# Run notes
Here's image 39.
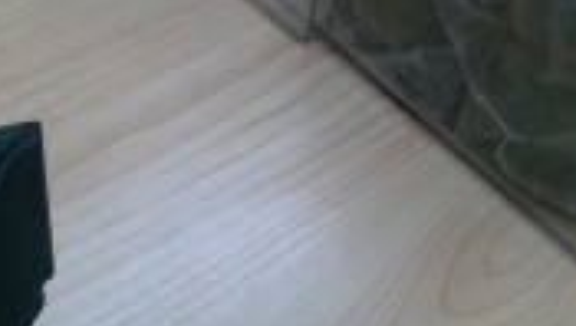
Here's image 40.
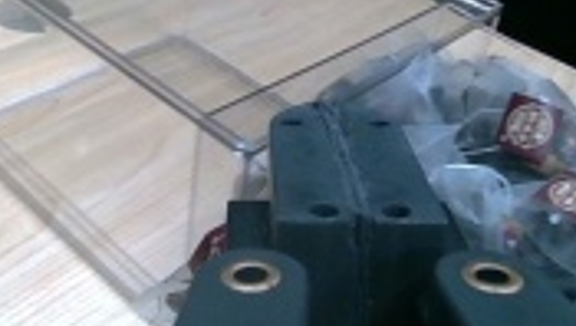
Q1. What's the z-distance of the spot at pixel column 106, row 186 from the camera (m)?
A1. 0.262

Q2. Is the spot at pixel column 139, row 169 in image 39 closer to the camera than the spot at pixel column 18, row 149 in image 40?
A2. yes

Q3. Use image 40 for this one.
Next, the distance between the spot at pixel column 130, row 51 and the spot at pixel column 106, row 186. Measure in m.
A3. 0.179

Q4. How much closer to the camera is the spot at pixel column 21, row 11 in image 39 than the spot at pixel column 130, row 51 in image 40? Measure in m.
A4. 0.148

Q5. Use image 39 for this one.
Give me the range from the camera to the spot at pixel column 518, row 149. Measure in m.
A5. 0.232

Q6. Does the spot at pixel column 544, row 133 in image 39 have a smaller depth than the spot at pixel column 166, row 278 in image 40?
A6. yes

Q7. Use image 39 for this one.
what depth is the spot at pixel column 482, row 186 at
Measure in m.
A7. 0.248

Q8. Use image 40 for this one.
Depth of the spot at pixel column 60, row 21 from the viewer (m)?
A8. 0.238

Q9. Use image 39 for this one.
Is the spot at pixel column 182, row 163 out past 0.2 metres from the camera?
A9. yes

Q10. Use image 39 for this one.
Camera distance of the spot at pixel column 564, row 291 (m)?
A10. 0.225

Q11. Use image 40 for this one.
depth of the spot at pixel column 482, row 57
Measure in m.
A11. 0.269

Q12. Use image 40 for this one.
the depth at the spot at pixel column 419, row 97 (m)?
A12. 0.242

